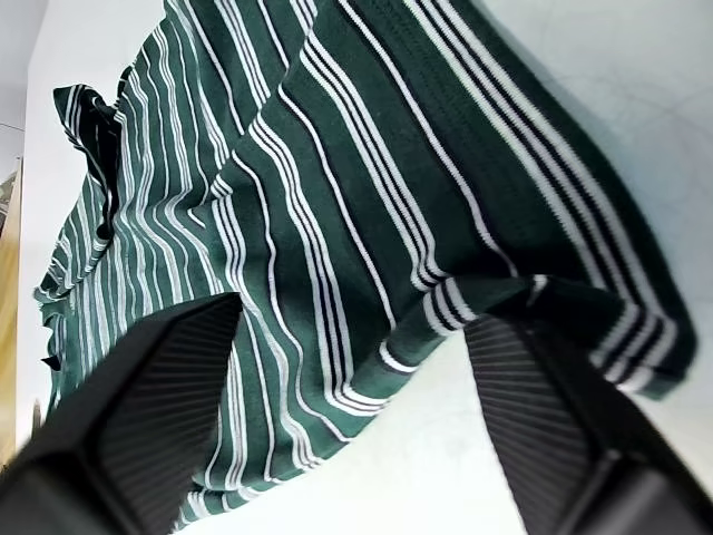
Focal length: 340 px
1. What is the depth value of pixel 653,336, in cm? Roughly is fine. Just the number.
7
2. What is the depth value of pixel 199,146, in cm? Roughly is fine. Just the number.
19
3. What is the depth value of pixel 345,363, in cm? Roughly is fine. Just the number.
12
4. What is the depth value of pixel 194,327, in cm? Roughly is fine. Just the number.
7
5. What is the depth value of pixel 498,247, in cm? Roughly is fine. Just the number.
9
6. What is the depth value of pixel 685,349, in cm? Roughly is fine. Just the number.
7
